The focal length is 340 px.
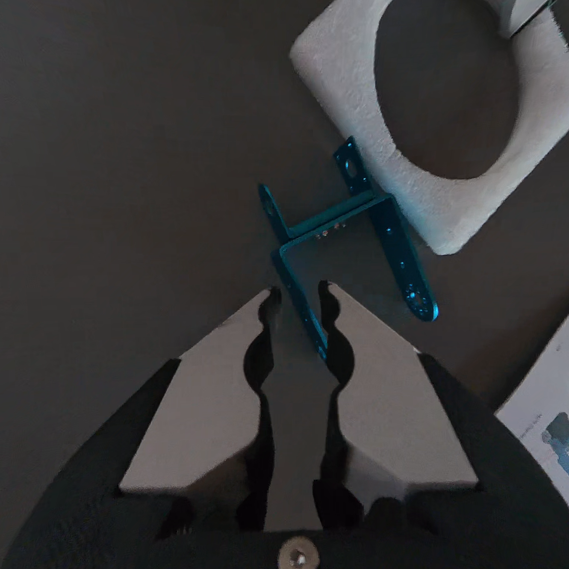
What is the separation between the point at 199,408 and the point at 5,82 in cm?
14.8

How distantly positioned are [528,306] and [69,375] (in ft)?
0.782

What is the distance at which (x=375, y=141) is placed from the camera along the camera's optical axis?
0.161m

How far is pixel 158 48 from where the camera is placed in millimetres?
154

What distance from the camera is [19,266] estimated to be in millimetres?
145

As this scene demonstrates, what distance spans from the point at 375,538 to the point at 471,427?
35 millimetres

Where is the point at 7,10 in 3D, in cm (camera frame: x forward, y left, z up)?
(14.4, 10.0, 9.9)

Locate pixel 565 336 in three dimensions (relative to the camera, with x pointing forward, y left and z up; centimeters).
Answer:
(19.1, -16.7, -3.2)

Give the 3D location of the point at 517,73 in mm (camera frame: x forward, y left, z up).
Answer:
(186, -123, 109)

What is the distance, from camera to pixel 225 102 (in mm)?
159

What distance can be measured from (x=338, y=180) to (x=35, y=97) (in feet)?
0.409

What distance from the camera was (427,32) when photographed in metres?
0.176

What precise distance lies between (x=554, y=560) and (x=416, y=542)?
0.022 meters

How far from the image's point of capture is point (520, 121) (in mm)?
183

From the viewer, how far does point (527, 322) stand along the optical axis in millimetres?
192

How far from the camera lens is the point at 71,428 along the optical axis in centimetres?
14.8

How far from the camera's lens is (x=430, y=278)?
17.9cm
